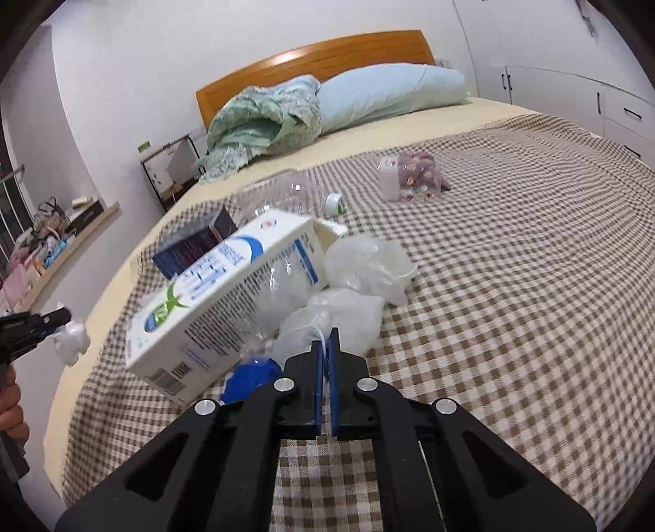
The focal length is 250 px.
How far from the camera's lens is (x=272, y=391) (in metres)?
0.073

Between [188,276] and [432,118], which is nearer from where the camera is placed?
[188,276]

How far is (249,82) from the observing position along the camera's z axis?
131.4 cm

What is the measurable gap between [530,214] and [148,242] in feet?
2.995

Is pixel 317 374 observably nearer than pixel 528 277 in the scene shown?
Yes

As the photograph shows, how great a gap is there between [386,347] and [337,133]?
3.339ft

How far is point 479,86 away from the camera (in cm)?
137.4

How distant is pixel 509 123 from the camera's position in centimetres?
52.2

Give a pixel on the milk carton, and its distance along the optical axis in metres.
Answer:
[229, 287], 0.182 metres

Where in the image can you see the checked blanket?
[512,287]

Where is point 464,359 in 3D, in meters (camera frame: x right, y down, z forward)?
(0.095, 0.060, 0.148)

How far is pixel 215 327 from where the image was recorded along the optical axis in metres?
0.183

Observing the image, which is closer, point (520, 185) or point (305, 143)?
point (520, 185)

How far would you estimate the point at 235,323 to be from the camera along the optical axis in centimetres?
19.4

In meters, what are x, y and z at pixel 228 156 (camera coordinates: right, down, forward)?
(-0.394, -0.465, 0.890)

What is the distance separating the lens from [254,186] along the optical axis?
39.3cm

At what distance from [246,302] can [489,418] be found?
0.196m

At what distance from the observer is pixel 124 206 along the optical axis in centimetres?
120.3

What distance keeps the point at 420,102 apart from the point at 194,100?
1.536 metres
